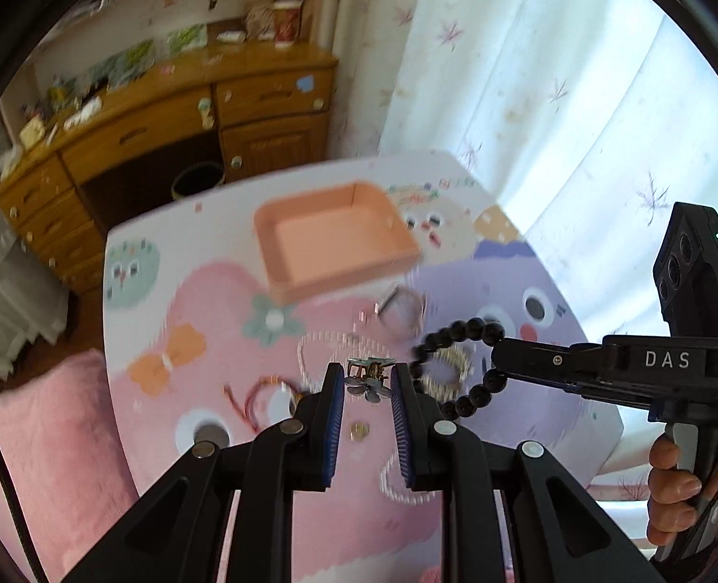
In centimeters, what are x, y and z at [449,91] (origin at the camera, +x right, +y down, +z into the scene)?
(17.7, -39.8, 45.3)

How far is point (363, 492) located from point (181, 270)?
0.338 m

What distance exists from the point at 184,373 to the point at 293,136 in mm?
777

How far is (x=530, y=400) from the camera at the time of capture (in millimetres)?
310

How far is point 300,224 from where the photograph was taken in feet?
1.248

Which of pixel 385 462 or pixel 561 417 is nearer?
pixel 385 462

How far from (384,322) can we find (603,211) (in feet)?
1.140

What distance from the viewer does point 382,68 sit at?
48.7cm

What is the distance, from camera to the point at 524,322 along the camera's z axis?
0.365 meters

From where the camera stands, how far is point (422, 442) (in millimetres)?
72

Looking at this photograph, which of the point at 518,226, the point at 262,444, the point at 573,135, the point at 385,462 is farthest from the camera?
the point at 518,226

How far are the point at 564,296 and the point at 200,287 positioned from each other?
21.78 inches

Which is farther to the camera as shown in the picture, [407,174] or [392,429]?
[407,174]

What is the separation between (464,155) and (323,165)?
0.939 ft

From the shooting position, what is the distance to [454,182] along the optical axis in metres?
0.491

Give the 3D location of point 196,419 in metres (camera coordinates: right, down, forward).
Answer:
(-0.171, 0.132, 0.247)

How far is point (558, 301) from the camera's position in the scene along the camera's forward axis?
1.306 feet

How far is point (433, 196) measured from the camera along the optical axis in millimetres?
457

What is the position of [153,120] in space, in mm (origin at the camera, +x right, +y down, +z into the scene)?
(-539, -453, 517)

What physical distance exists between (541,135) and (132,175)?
1.312m

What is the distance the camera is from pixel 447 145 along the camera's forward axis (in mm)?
543

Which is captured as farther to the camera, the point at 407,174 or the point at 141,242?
the point at 407,174

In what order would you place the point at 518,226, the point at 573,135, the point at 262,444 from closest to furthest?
the point at 262,444 → the point at 573,135 → the point at 518,226
